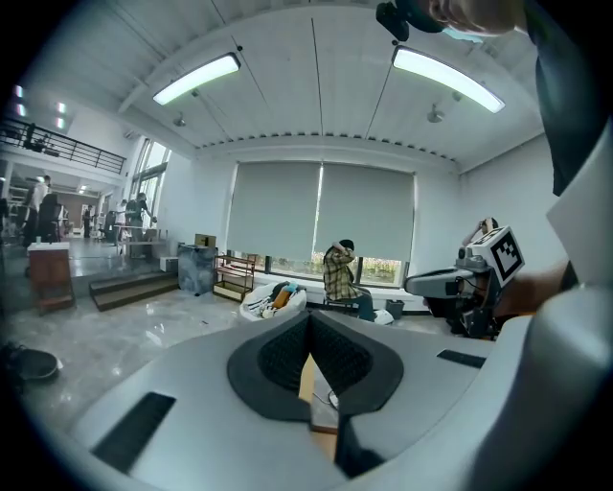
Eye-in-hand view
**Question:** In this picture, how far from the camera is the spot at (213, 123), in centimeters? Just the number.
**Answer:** 181.3

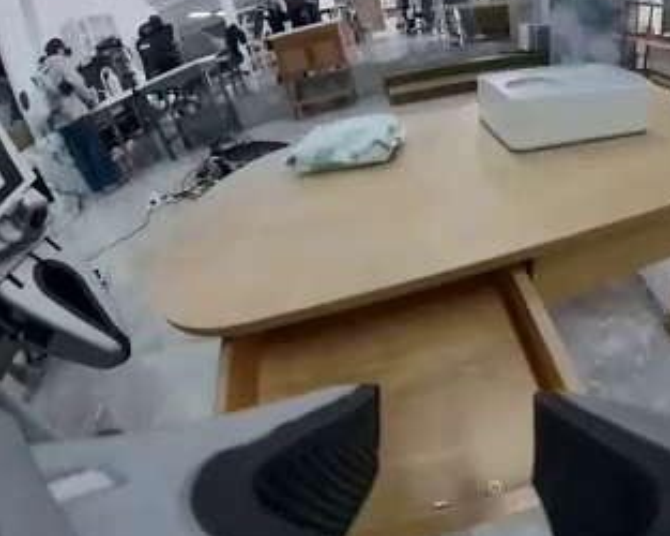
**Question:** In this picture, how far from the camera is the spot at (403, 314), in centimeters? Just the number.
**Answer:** 41.0

